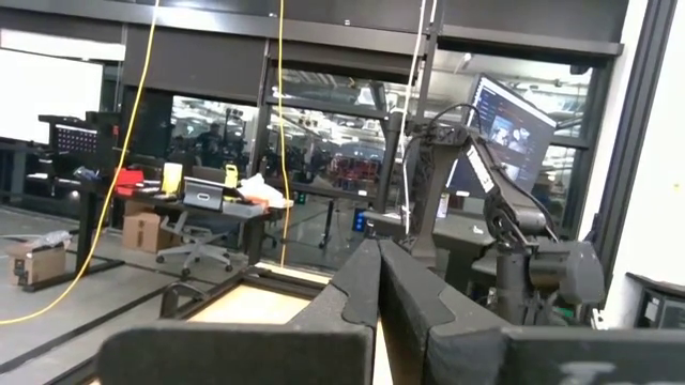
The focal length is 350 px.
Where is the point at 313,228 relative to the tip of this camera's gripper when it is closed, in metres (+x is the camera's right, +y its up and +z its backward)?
(-0.342, -0.313, -3.435)

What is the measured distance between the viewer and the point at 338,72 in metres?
3.14

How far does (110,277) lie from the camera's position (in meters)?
2.58

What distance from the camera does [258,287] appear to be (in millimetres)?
797

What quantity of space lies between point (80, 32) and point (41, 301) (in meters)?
2.58

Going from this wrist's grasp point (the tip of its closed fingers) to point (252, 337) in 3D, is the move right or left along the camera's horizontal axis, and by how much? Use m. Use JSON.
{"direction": "left", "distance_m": 0.020}

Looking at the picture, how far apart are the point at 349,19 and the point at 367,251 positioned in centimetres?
325.0

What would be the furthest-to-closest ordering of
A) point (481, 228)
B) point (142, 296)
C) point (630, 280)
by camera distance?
point (630, 280), point (142, 296), point (481, 228)

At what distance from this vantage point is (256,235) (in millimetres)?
2215

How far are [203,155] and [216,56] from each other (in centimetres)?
94.5

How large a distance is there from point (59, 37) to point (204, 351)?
4.52 meters

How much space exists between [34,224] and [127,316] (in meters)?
1.94

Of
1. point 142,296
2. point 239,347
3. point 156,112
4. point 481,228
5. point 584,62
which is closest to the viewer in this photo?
point 239,347

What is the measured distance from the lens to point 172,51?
3.20 meters

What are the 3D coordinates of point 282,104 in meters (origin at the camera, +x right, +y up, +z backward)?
(-0.624, 0.900, -3.397)

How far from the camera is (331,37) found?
298.0 cm

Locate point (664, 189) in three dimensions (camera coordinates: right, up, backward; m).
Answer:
(2.236, 0.042, -2.404)

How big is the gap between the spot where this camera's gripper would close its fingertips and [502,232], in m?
0.47

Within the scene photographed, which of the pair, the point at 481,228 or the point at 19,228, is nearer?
the point at 481,228

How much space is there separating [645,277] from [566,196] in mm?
871

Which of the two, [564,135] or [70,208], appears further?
[70,208]

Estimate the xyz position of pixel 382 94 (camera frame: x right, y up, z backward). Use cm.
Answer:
(35.2, 96.3, -329.2)

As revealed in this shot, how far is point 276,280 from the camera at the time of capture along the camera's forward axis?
0.82 meters

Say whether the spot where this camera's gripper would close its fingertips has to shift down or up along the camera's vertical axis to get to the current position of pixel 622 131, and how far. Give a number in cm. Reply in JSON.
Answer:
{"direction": "up", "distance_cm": 14.0}

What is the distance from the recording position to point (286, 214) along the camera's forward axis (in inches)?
102.29

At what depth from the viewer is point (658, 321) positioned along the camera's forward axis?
246.4 centimetres

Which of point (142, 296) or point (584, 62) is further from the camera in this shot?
point (584, 62)
